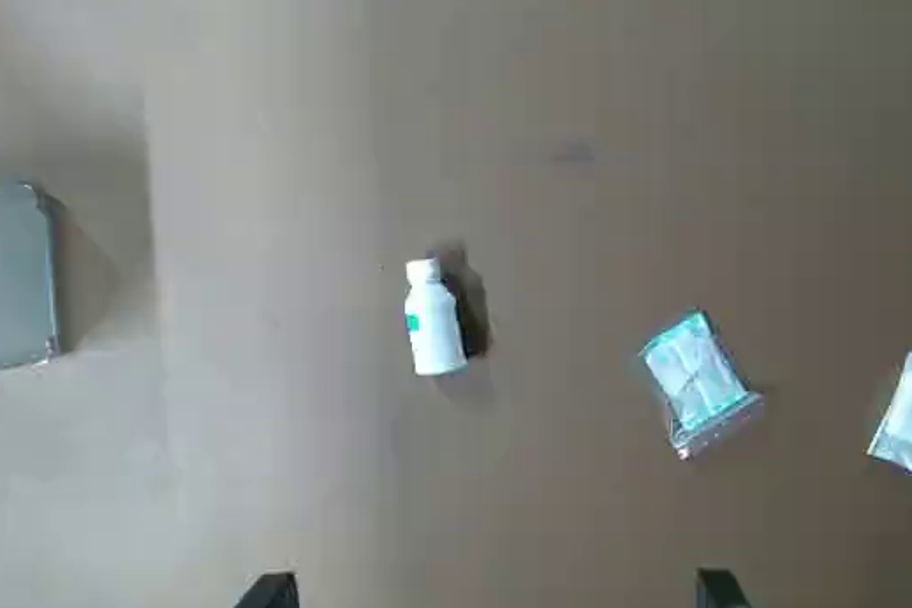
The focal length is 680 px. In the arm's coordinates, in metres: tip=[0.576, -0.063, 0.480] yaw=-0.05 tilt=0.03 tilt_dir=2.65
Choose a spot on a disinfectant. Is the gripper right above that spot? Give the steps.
Disinfectant: at (435, 321)
Spot straight below the gripper: (549, 344)
Offset right in the picture ≈ -0.097 m
Offset up in the picture ≈ 0.025 m
Picture right, in the arm's axes = (cos(yaw), sin(yaw)) = (cos(-0.05), sin(-0.05)) = (0.999, -0.050)
Picture up, in the arm's axes = (-sin(yaw), cos(yaw)) = (0.050, 0.999)
Move = offset right * picture right + offset up * picture up = -0.097 * (0.999, -0.050) + 0.025 * (0.050, 0.999) = (-0.096, 0.030) m
Goal = tip + move = (0.576, -0.063) + (-0.096, 0.030) = (0.480, -0.033) m
Length of the move = sqrt((-0.096)^2 + 0.030^2) = 0.101 m
Lined up (within 0.02 m)? 0.101 >= 0.02, so no
